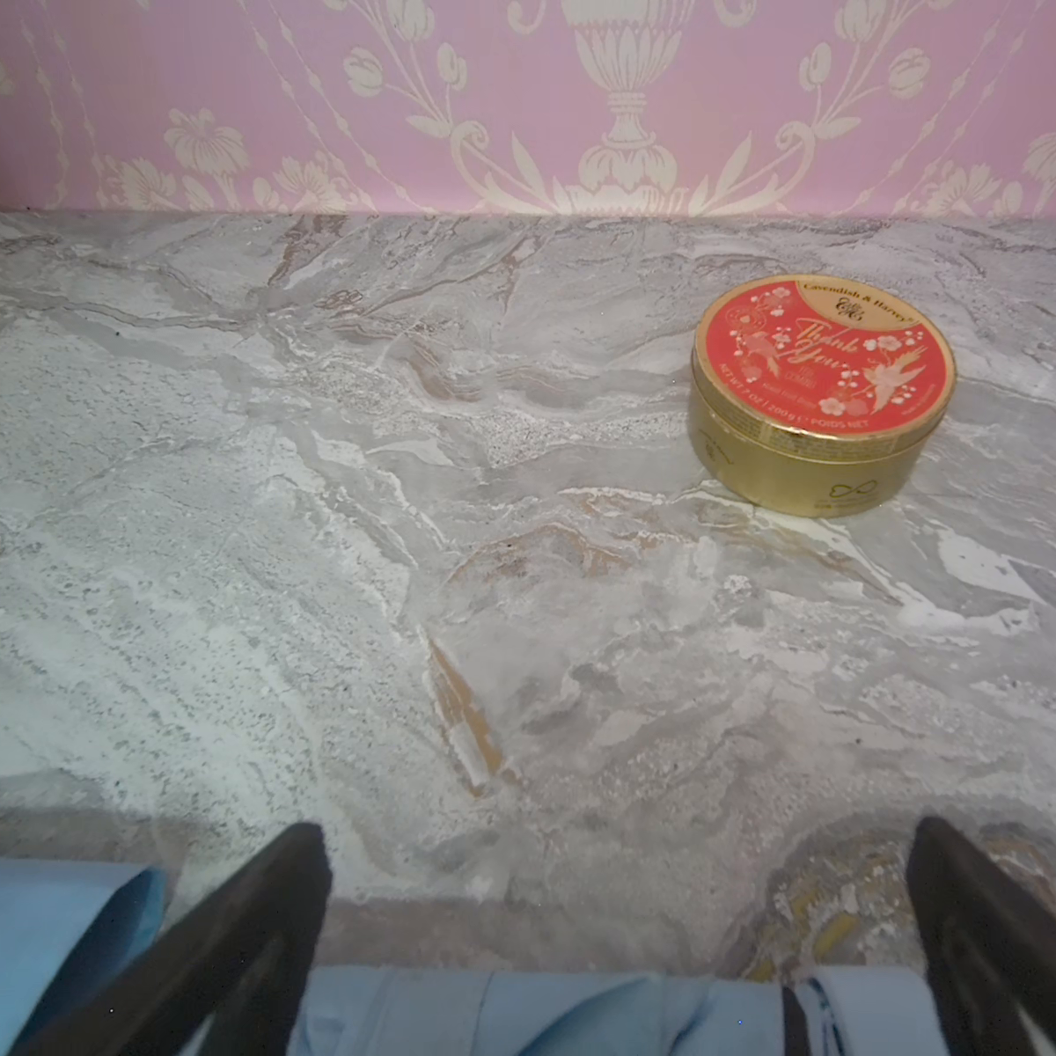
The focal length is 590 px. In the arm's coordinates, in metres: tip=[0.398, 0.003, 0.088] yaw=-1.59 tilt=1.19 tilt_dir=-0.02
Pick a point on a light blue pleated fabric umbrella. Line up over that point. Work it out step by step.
Light blue pleated fabric umbrella: at (585, 1015)
Going straight down, the gripper lands at: (611, 939)
Error right in the image ≈ -0.005 m
Error up in the image ≈ -0.017 m
Image right, in the arm's axes = (cos(yaw), sin(yaw)) = (cos(-1.59), sin(-1.59)) = (-0.019, -1.000)
Image up, in the arm's axes = (-sin(yaw), cos(yaw)) = (1.000, -0.019)
Move = error right × image right + error up × image up = -0.005 × (-0.019, -1.000) + (-0.017) × (1.000, -0.019) = (-0.017, 0.005) m
Goal = tip + move = (0.398, 0.003) + (-0.017, 0.005) = (0.381, 0.008) m
Distance to move = √((-0.017)² + 0.005²) = 0.018 m
Lined up to begin with (within 0.02 m)? 0.018 < 0.02, so yes
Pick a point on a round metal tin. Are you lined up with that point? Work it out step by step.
Round metal tin: at (823, 392)
Going straight down, the gripper lands at: (611, 939)
Error right in the image ≈ 0.076 m
Error up in the image ≈ 0.148 m
Image right, in the arm's axes = (cos(yaw), sin(yaw)) = (cos(-1.59), sin(-1.59)) = (-0.019, -1.000)
Image up, in the arm's axes = (-sin(yaw), cos(yaw)) = (1.000, -0.019)
Move = error right × image right + error up × image up = 0.076 × (-0.019, -1.000) + 0.148 × (1.000, -0.019) = (0.147, -0.079) m
Goal = tip + move = (0.398, 0.003) + (0.147, -0.079) = (0.545, -0.076) m
Distance to move = √(0.147² + (-0.079)²) = 0.167 m
Lined up (within 0.02 m)? 0.167 ≥ 0.02, so no
